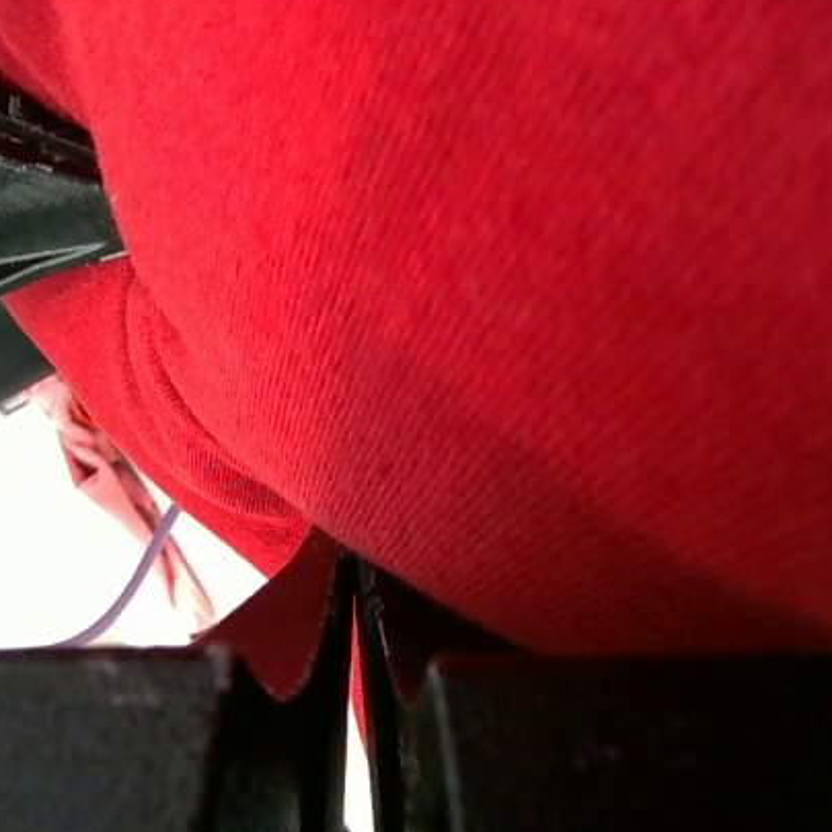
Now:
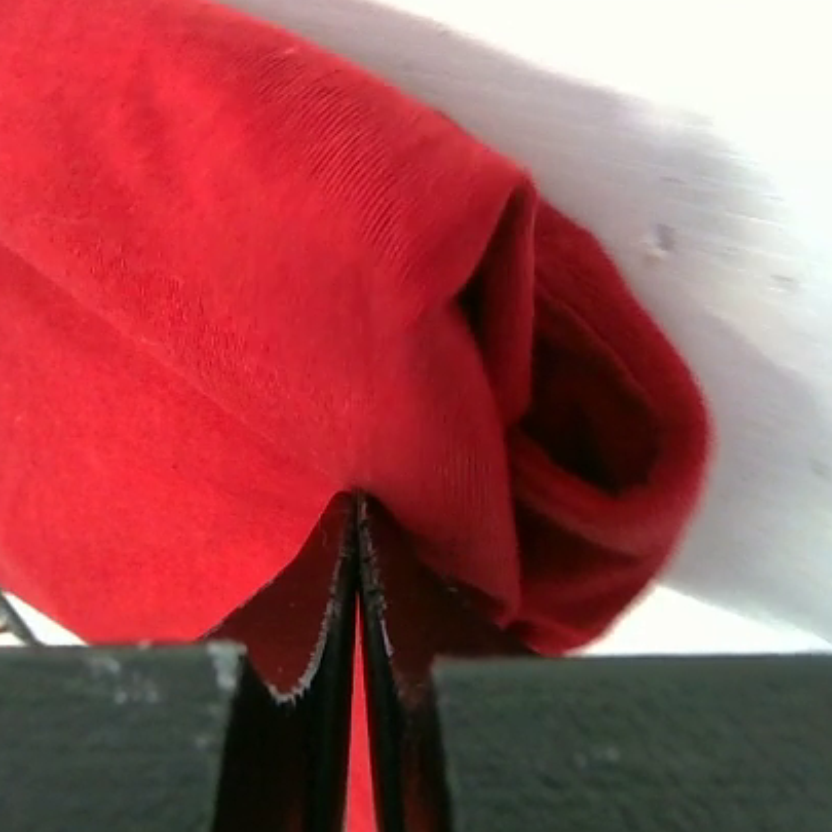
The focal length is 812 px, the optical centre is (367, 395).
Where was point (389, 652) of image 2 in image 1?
on the gripper
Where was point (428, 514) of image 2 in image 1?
moved
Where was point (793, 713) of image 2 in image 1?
on the gripper
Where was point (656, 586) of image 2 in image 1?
out of view
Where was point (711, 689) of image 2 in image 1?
on the gripper
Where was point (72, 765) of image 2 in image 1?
on the gripper
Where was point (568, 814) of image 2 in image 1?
on the gripper
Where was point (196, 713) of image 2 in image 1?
on the gripper
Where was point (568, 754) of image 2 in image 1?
on the gripper
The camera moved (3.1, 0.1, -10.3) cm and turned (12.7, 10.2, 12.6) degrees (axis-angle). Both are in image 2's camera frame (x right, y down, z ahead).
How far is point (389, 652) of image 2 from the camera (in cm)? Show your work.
Same point in image 1: it moves with the camera, so can't triangulate
Estimated depth ≈ 7.7 cm
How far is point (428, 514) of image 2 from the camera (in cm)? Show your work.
Same point in image 1: it moved, so can't triangulate
Estimated depth ≈ 11.5 cm
